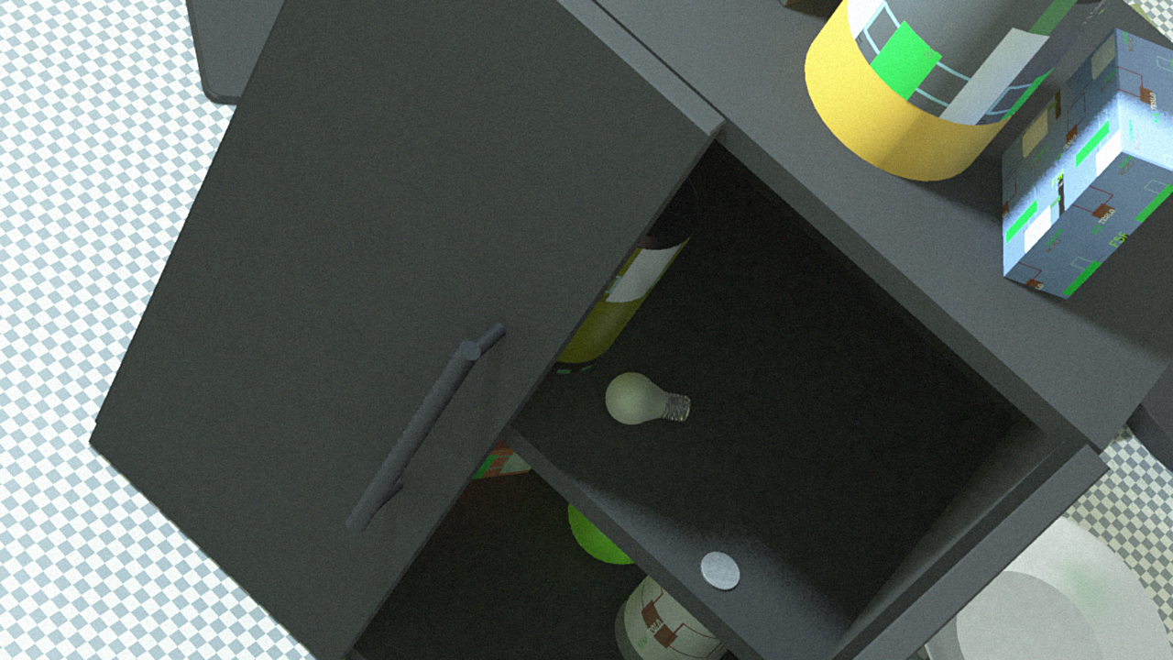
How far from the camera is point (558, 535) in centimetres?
147.4

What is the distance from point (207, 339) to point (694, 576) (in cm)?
29.7

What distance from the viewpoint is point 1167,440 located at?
170.1 centimetres

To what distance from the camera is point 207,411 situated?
1.302 m

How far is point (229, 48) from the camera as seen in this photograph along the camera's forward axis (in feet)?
5.234

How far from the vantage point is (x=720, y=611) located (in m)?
1.170

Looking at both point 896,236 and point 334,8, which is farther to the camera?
point 334,8

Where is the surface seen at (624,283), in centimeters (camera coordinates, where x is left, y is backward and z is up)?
(-1.8, -114.4, 2.2)

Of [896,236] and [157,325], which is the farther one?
[157,325]

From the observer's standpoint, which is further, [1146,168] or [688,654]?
[688,654]

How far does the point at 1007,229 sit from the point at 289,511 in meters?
0.476

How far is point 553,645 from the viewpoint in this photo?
1.427 meters

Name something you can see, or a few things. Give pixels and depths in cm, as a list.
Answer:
- coin [719,571]: 118.1 cm

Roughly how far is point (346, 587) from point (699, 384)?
23.5 centimetres

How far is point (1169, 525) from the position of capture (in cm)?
171.0

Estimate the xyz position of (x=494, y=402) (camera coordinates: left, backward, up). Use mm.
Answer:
(45, -1156, -36)

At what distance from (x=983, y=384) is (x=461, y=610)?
34.1 centimetres

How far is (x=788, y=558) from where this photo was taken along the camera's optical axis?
47.45 inches
